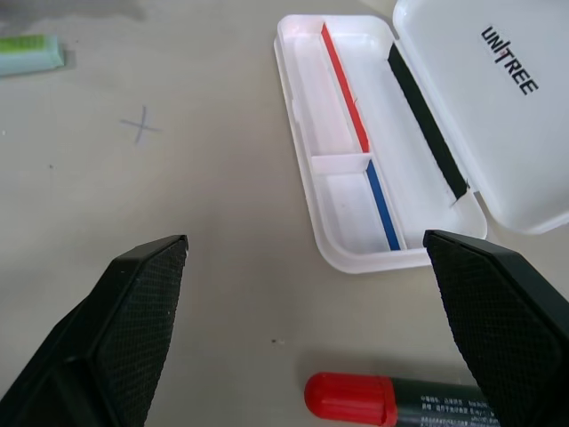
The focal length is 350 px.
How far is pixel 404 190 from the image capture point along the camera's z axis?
22.1 cm

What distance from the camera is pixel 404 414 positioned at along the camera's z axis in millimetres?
152

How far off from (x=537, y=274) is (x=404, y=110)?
213 millimetres

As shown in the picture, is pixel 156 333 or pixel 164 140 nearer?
pixel 156 333

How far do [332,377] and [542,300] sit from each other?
11.6 centimetres

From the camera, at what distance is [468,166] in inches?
8.74

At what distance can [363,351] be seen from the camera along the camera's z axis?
0.17 m

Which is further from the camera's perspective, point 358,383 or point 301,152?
point 301,152

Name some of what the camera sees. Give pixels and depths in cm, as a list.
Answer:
- red marker [400, 401]: 15.4 cm

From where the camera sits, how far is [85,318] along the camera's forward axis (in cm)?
6.0

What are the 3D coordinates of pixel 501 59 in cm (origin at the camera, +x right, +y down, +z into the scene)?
(13.6, -9.4, 21.3)

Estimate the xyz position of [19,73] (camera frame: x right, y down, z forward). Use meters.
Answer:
(-0.179, -0.096, 0.238)

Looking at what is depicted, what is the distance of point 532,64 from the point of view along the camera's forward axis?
0.20 meters

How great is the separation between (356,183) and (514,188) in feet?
0.30

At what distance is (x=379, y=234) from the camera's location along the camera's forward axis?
20.0 cm

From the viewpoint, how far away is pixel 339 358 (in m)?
0.17

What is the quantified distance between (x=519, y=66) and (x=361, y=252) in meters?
0.14
